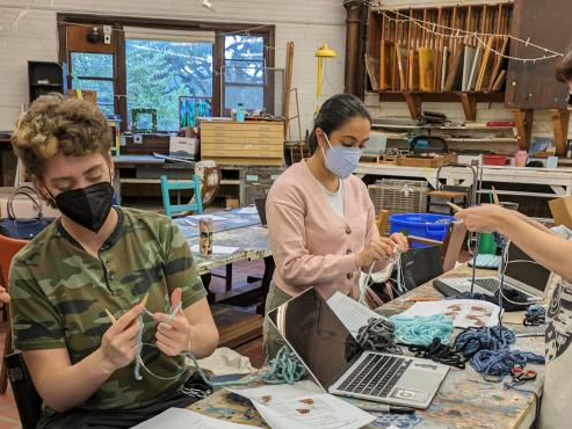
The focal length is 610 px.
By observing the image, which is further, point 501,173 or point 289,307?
point 501,173

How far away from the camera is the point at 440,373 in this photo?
1701 millimetres

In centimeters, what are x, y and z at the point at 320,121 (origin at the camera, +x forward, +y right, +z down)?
(245, 14, -37)

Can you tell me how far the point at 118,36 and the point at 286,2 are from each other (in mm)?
2326

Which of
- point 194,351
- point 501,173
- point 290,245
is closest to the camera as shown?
point 194,351

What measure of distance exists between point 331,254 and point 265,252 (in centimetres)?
127

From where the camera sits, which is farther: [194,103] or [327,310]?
[194,103]

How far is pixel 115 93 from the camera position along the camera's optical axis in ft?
26.2

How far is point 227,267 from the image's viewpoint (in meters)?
5.23

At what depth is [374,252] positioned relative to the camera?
2062mm

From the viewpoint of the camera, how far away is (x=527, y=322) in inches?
86.9

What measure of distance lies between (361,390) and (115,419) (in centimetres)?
63

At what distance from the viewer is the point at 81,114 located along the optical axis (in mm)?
1497

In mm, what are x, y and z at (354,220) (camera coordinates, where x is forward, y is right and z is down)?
(2431, 267, 25)

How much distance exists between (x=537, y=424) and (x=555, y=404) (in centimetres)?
10

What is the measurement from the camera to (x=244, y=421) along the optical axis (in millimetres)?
1389

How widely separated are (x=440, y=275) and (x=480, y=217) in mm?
1367

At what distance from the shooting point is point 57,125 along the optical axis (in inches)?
57.0

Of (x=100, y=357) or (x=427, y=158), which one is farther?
(x=427, y=158)

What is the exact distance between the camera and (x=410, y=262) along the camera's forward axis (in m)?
2.87

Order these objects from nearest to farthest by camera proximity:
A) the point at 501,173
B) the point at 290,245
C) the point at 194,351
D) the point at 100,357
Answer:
the point at 100,357 < the point at 194,351 < the point at 290,245 < the point at 501,173

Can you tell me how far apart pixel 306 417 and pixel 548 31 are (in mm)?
6885

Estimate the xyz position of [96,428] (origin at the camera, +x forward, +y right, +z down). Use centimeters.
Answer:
(149, -47, 54)
